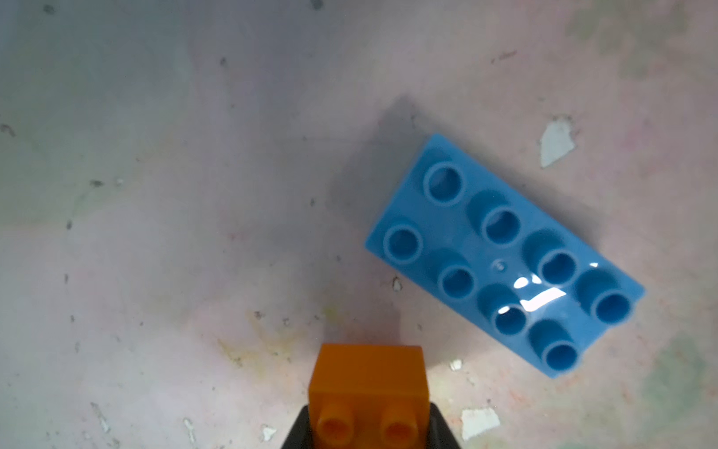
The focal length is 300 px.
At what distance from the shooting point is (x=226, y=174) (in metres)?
0.098

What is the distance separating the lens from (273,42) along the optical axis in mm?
87

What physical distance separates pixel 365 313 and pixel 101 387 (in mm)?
126

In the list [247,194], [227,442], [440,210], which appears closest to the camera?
[440,210]

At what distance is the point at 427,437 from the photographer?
3.05 inches

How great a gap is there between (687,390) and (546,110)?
98 millimetres

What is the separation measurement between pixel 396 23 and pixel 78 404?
196 mm

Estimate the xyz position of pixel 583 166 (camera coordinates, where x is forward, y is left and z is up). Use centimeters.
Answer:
(8.3, -6.2, 1.5)

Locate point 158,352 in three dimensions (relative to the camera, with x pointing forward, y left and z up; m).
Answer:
(0.120, 0.082, -0.049)

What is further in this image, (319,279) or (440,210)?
(319,279)

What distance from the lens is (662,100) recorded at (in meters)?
0.077

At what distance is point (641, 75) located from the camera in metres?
0.077

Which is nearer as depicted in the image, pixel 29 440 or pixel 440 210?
pixel 440 210

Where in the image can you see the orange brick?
[369, 382]

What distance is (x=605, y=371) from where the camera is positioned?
0.314 feet

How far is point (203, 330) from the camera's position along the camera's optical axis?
0.115 m

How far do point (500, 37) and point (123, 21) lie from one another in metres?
0.106

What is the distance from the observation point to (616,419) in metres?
0.099
